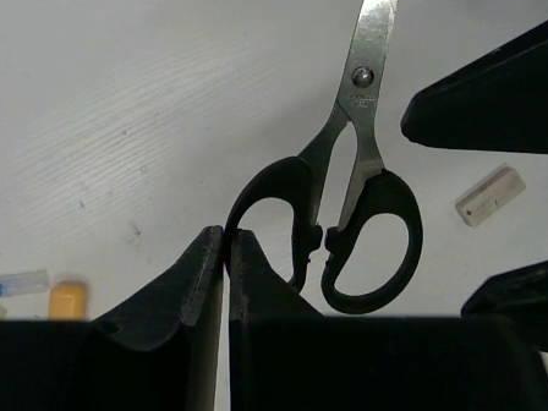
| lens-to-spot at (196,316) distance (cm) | 8.0 |
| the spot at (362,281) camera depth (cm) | 38.4 |
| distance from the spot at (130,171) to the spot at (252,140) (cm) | 9.2 |
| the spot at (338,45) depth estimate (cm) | 35.3 |
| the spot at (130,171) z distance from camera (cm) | 34.0 |
